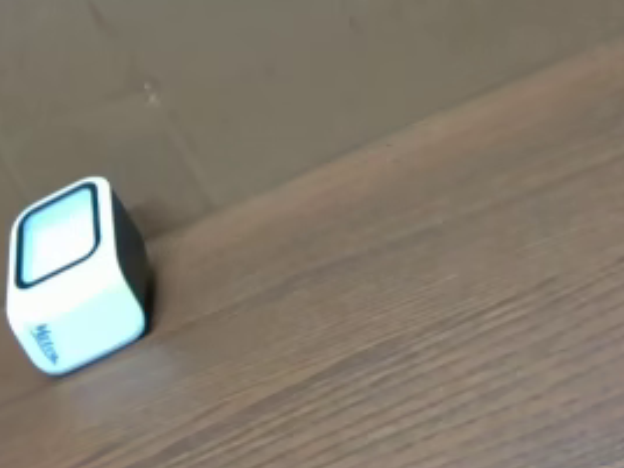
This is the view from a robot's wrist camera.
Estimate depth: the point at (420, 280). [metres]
0.456
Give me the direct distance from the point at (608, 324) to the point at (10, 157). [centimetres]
51.6
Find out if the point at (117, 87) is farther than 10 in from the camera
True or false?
true
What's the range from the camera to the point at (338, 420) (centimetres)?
39.1
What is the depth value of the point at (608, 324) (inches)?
14.3
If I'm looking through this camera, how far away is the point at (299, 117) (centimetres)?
64.0
